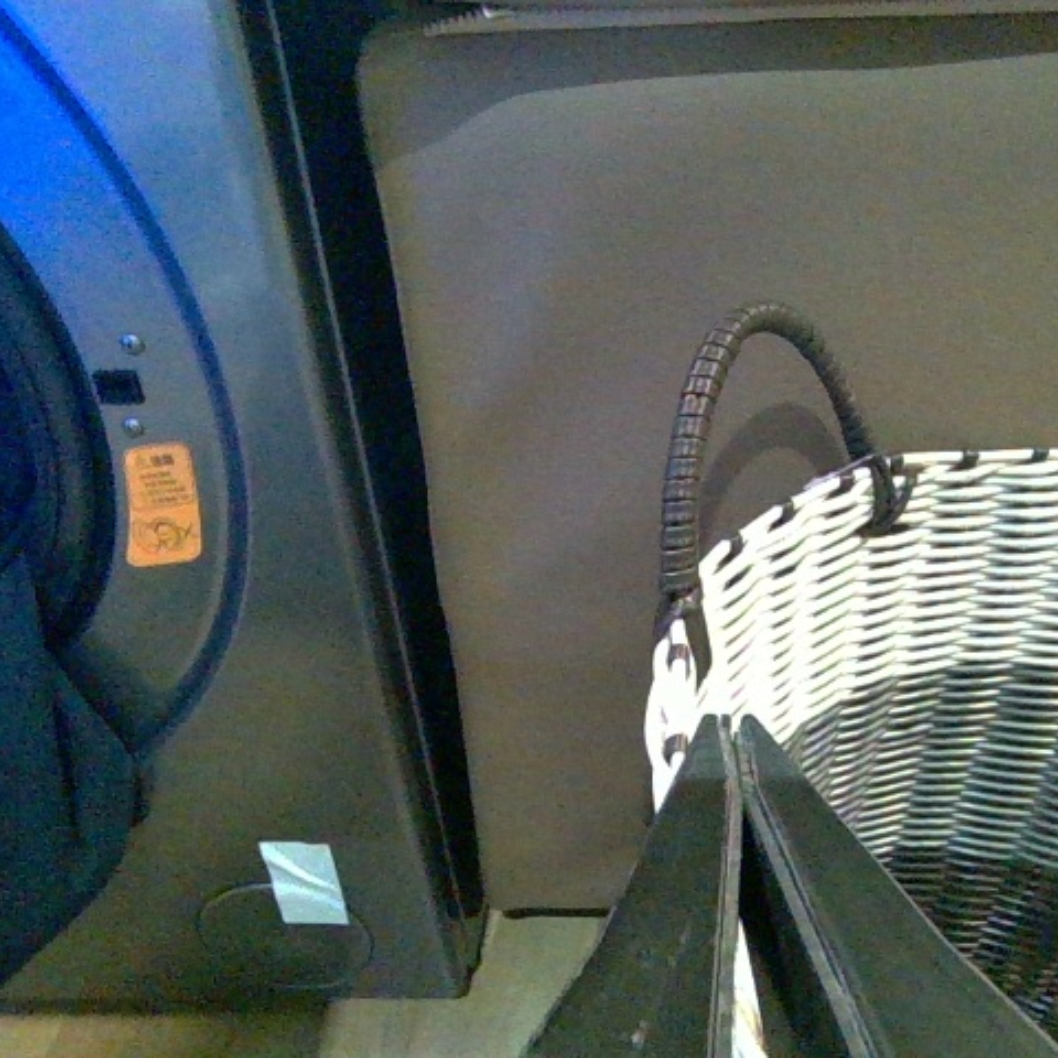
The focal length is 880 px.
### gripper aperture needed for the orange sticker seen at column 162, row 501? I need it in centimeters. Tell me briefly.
3.6 cm

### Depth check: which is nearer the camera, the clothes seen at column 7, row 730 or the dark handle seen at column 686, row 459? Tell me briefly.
The dark handle, by the look of it.

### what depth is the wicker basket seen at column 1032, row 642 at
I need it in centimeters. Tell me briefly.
Close to 44.9 cm.

